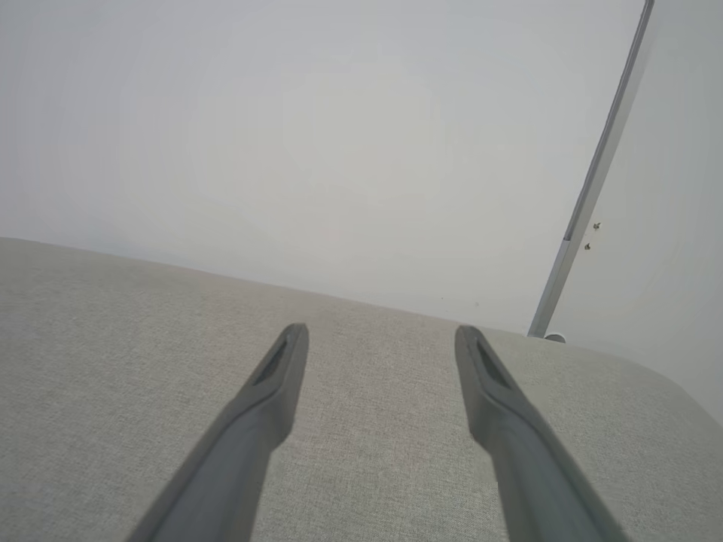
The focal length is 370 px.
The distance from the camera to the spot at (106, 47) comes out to 0.56 meters.
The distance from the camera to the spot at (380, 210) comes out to 0.61 meters.
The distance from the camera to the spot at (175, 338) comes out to 0.34 meters.
